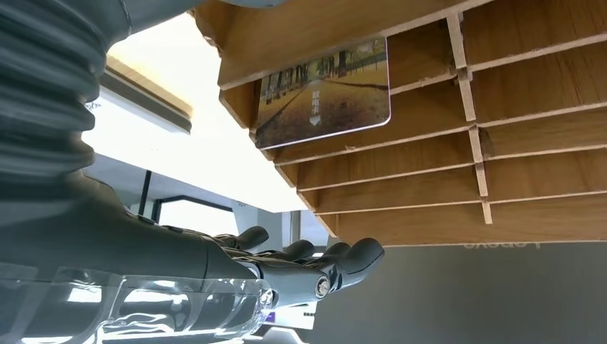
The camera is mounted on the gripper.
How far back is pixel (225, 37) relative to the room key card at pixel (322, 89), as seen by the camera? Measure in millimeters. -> 38 mm
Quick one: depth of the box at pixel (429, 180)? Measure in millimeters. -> 183 mm
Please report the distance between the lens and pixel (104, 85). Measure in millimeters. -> 265 mm
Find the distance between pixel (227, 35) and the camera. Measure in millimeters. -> 158 mm
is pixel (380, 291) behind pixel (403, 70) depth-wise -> Yes
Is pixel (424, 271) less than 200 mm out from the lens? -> No
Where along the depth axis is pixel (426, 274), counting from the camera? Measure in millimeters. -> 301 mm
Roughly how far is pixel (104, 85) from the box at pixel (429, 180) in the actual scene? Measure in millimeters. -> 272 mm
